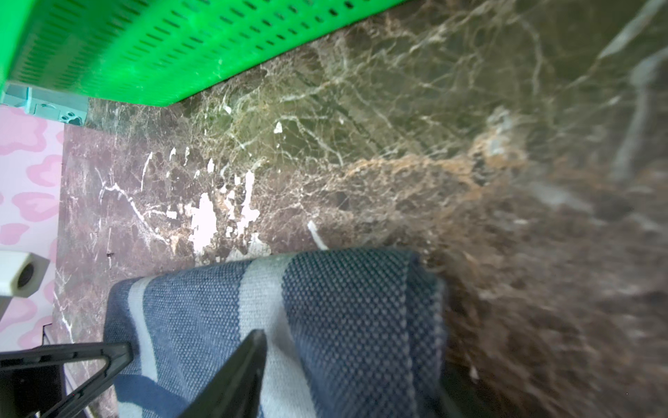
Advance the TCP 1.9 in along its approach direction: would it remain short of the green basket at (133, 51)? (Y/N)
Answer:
Y
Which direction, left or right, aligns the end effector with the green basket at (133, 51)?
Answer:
left
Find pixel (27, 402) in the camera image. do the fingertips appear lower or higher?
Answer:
higher
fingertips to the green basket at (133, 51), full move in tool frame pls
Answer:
3.8 in to the left; 4.0 in up; 2.7 in forward
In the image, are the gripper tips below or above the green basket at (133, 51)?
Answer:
below
